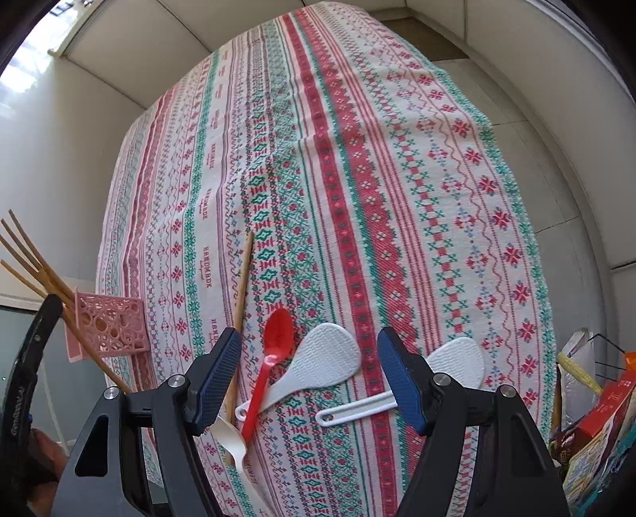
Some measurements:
| d(the cream spoon located at (234, 438), the red spoon located at (274, 350)) | 10.2 cm |
| the cream spoon located at (234, 438)/point (181, 92) farther from lens | point (181, 92) |
| camera range to point (282, 162) | 21.2 cm |
| the red spoon located at (274, 350) z-depth | 18.6 cm |
| nearest pick (point (281, 424), point (234, 253)) | point (281, 424) |
